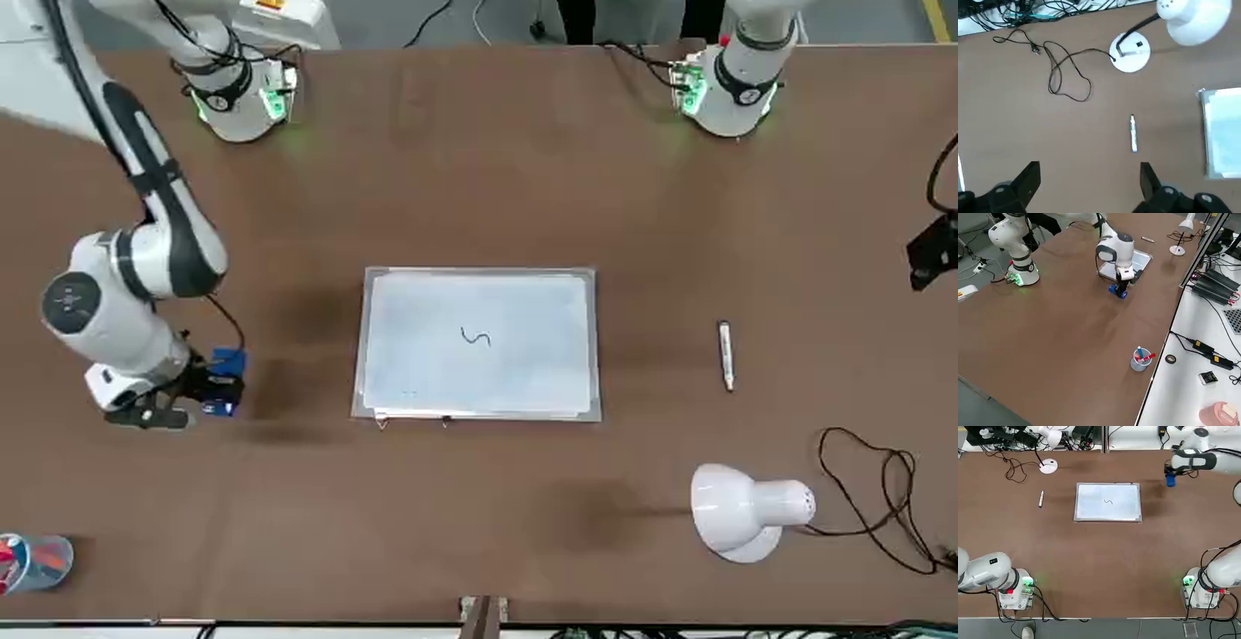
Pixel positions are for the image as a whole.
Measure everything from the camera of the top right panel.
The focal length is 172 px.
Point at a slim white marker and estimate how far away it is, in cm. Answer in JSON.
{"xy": [1133, 133], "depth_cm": 60.9}
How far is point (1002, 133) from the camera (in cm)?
68.0
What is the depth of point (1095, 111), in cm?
63.1
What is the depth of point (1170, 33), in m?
0.363
